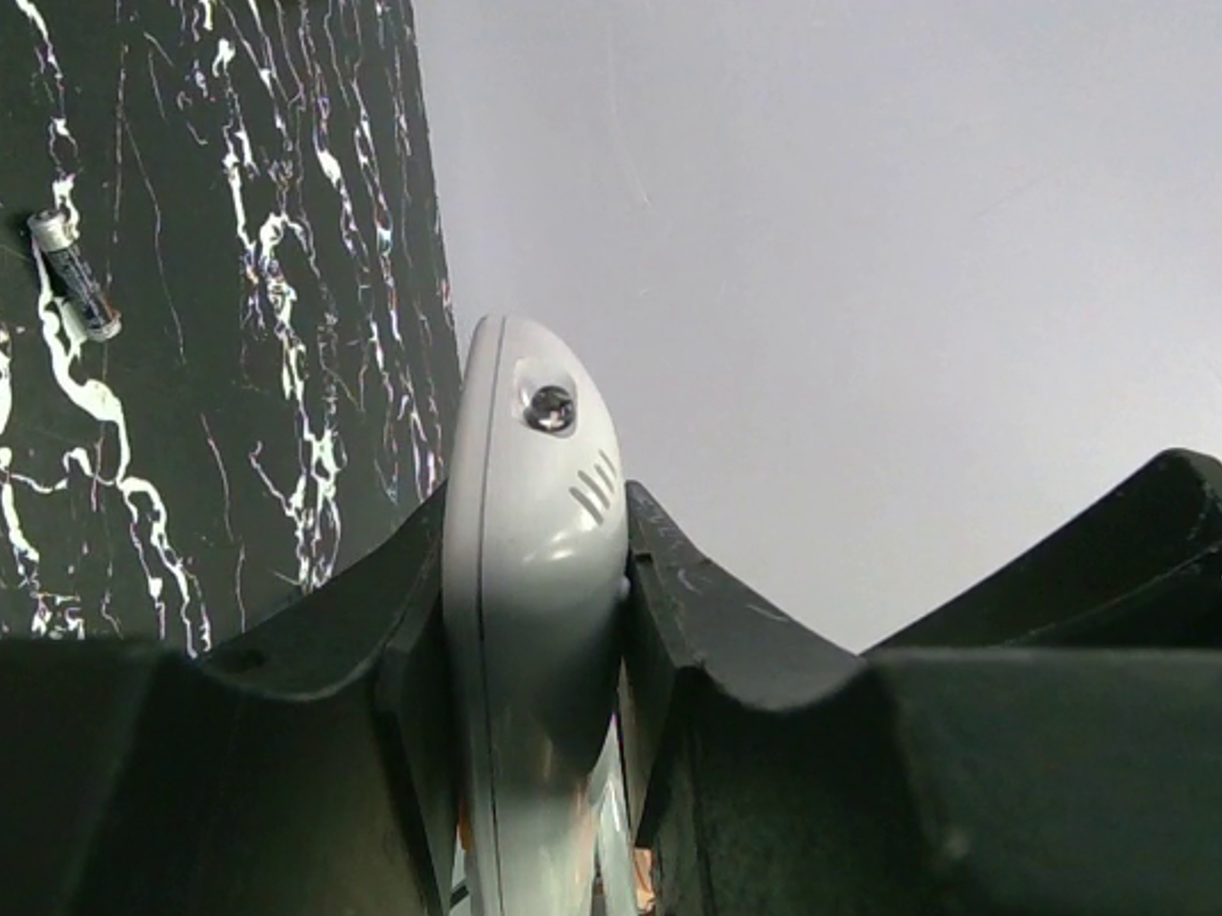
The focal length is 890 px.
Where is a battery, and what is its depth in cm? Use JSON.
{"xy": [55, 238], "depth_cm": 26.1}
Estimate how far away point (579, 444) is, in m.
0.10
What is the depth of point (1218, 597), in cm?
16.8
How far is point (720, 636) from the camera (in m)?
0.08
